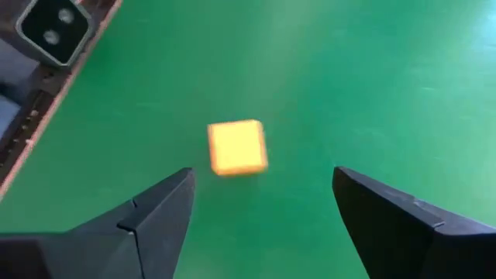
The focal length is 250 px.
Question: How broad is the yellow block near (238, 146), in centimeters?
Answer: 3.3 centimeters.

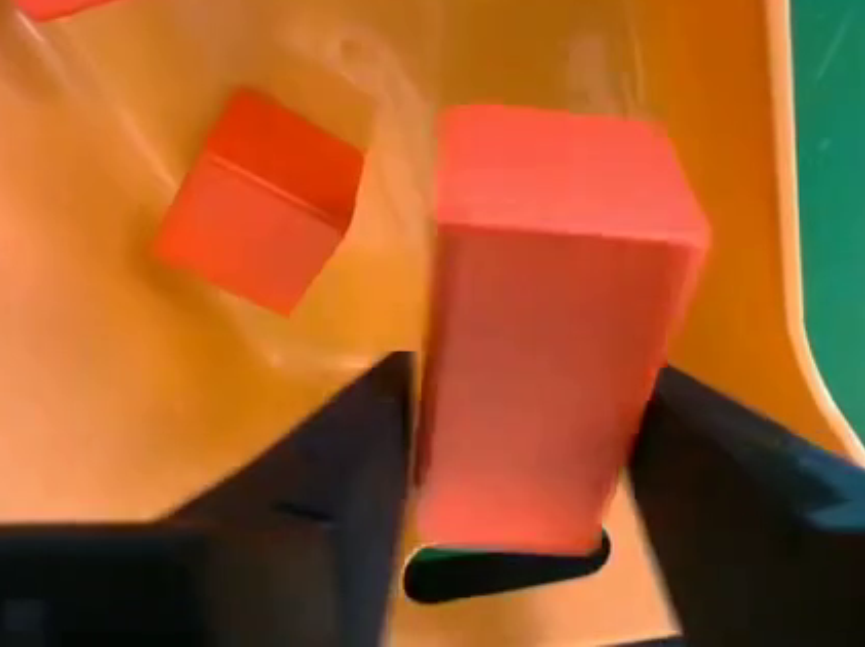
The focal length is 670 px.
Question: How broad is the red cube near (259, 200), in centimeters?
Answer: 3.2 centimeters.

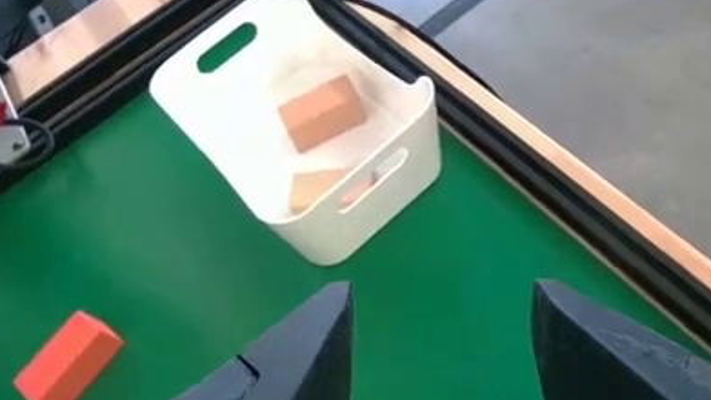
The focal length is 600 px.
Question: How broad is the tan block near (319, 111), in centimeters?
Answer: 4.0 centimeters.

